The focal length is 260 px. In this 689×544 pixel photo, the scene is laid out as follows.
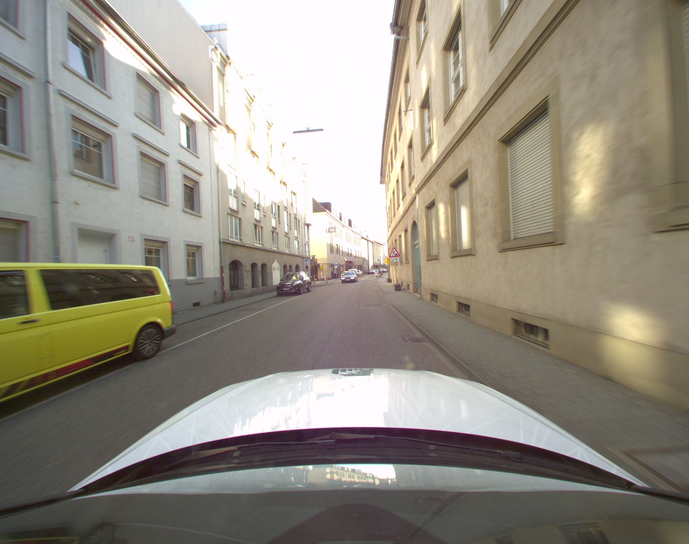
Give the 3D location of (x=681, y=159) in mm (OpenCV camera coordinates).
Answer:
(3218, -1064, 2495)

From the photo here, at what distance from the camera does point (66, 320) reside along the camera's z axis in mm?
3669

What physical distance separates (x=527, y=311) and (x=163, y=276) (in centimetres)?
753

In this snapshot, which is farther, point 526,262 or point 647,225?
point 526,262

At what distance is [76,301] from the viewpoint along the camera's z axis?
3842mm

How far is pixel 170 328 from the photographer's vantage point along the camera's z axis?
19.0ft

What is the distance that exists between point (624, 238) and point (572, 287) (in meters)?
0.95

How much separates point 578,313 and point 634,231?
1262mm

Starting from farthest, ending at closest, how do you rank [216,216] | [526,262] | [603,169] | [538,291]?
[216,216] → [526,262] → [538,291] → [603,169]

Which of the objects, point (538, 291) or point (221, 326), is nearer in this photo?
point (538, 291)

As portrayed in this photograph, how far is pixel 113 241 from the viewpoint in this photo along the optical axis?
325 inches

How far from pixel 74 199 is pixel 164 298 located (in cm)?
451

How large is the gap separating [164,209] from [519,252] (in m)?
12.1

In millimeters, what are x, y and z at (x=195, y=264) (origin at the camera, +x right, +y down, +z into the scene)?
(-7495, -267, 12570)

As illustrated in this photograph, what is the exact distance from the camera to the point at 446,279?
28.6ft

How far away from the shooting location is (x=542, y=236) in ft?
13.5

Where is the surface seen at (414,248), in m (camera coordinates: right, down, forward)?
(3.77, -1.26, 15.01)

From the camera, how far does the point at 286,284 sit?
60.1 feet

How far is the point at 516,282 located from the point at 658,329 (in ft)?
7.58

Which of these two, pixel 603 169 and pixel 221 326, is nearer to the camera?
pixel 603 169

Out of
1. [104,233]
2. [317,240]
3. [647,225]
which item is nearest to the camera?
[647,225]

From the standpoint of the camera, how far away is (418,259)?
46.2ft

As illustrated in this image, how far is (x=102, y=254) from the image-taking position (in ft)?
26.2
